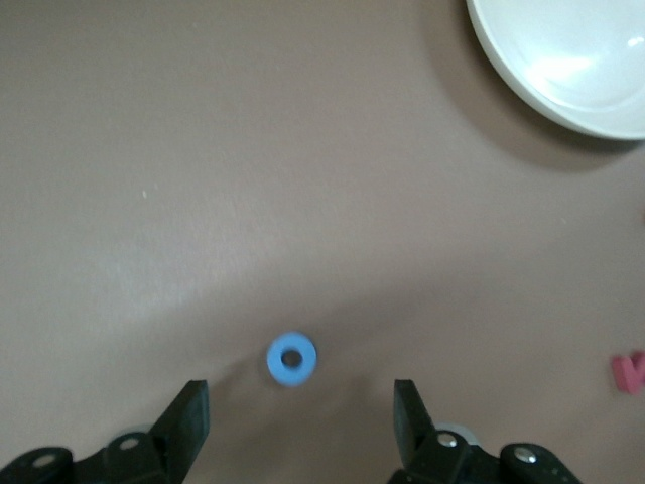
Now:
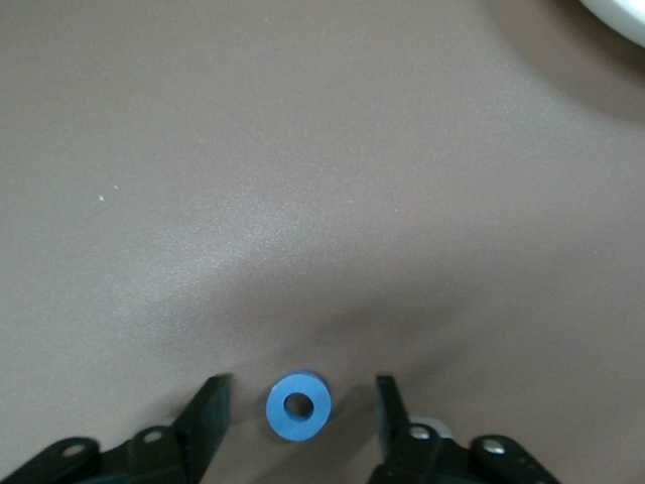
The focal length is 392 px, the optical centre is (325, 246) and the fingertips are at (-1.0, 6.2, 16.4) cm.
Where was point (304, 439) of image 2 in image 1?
[297, 384]
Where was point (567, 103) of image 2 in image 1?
[492, 147]
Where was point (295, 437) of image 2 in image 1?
[290, 383]
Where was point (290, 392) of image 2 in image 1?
[285, 348]
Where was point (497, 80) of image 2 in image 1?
[445, 128]
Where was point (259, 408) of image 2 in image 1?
[261, 361]
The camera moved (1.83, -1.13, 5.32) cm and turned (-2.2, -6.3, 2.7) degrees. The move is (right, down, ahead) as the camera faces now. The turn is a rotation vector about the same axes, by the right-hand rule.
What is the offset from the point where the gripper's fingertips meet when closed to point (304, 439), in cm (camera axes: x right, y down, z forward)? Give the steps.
In image 1: (297, 384)
Lens distortion: small
With the camera's turn undone = (297, 384) rotated by (2.2, 6.3, -2.7) degrees = (346, 367)
Parallax in y = 367 - 439 = -72 px
Pixels from centre = 367 - 246 = 121 px
Depth = (focal length * move down - pixels from centre * move ahead) / parallax = (392 * (-1.13) - 121 * 5.32) / (-72) = (-442.96 - 643.72) / (-72) = -1086.68 / (-72) = 15.1 cm
Right of the camera = (x - centre x) * depth / focal length = (304 - 325) * 15.1 / 392 = -0.8 cm
Down from the camera = (y - centre y) * depth / focal length = (439 - 246) * 15.1 / 392 = 7.4 cm
Offset = (right, down, depth) - fingertips = (-0.8, 7.4, 15.1) - (-1.0, 6.2, 16.4) = (0.2, 1.2, -1.3) cm
Between the fingers? maybe
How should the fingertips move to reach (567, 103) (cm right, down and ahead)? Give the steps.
In image 1: (492, 147)
Lens distortion: small
With the camera's turn undone = (492, 147) rotated by (2.2, 6.3, -2.7) degrees = (542, 115)
Parallax in x = 542 - 567 = -25 px
Pixels from centre = 542 - 325 = 217 px
Depth = (focal length * move right - pixels from centre * move ahead) / parallax = (392 * 1.83 - 217 * 5.32) / (-25) = (717.36 - 1154.44) / (-25) = -437.08 / (-25) = 17.5 cm
Right of the camera ≈ 10.9 cm
Down from the camera ≈ -6.5 cm
Offset = (right, down, depth) - fingertips = (10.9, -6.5, 17.5) - (-1.0, 6.2, 16.4) = (11.9, -12.7, 1.1) cm
Between the fingers? no
